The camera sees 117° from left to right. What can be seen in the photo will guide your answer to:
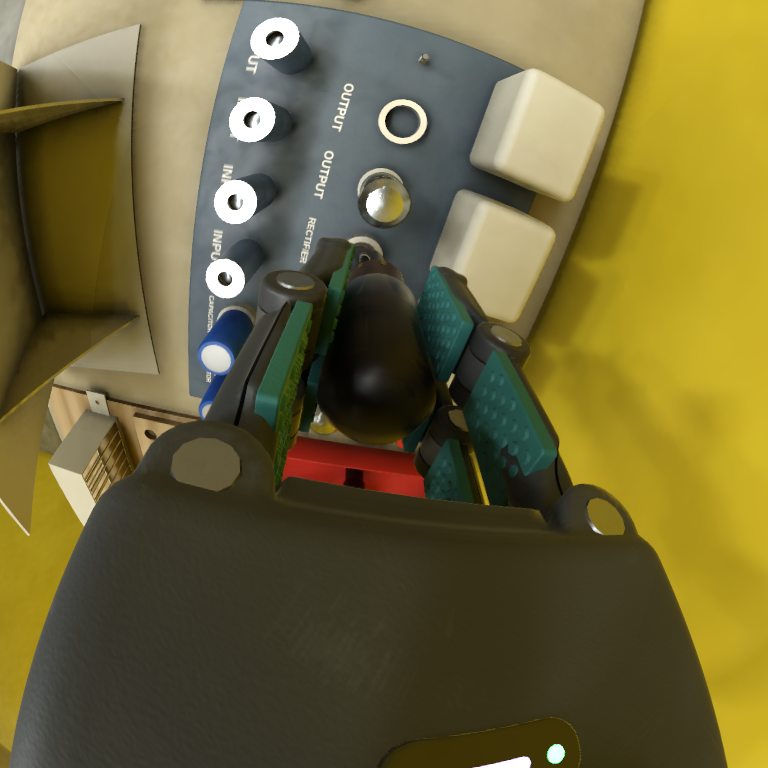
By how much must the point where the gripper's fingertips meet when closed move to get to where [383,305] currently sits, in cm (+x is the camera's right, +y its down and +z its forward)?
(0.2, -0.7, -1.7)

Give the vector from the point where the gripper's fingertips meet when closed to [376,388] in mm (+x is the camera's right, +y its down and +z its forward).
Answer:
(1, 18, -39)

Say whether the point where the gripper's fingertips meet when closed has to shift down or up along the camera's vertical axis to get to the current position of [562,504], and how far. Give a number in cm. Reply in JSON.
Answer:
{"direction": "down", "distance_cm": 3.5}

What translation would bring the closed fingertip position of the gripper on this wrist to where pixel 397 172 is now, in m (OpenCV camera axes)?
(0.013, -0.151, 0.137)

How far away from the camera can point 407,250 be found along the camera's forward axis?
305 millimetres

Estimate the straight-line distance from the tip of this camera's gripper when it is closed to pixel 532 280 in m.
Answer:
0.170

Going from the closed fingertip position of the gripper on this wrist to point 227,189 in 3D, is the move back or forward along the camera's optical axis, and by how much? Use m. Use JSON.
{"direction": "forward", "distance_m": 0.084}

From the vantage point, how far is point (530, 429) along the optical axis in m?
0.065

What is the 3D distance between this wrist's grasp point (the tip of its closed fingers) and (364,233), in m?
0.199

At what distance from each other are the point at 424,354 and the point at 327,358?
0.026 meters

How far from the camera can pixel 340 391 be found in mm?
91

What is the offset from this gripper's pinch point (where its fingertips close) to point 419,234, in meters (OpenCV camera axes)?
(0.032, -0.109, 0.168)

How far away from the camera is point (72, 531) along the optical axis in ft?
4.686

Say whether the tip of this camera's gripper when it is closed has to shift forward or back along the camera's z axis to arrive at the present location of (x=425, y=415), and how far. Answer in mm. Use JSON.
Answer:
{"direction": "back", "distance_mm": 29}

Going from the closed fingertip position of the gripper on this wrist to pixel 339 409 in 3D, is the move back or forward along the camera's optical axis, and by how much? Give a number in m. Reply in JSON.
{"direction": "back", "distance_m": 0.035}

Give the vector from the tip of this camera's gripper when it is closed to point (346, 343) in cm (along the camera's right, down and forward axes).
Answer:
(-0.7, 0.6, -3.2)

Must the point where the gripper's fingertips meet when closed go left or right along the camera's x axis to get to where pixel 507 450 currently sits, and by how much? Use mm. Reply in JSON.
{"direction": "right", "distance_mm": 27}

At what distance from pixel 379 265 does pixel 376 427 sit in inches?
3.29

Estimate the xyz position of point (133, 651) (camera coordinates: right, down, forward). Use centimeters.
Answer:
(-1.9, 2.0, 1.9)

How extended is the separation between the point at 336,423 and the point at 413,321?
1.57 inches
